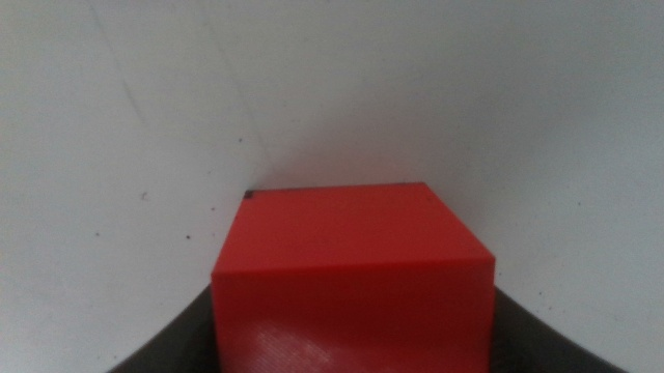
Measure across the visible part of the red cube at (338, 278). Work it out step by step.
Real size ≈ 5.3 cm
Opposite edges: (212, 278), (493, 278)
Apparent size = 493 - 212 = 281 px
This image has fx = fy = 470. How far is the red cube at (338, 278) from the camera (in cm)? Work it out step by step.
Distance from the camera = focal length * real size / apparent size = 470 * 5.3 / 281 = 8.9 cm
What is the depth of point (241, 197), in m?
0.130
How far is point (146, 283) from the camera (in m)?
0.135
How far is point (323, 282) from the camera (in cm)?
8.5
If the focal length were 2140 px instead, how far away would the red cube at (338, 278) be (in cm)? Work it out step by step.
Distance from the camera = focal length * real size / apparent size = 2140 * 5.3 / 281 = 40.4 cm
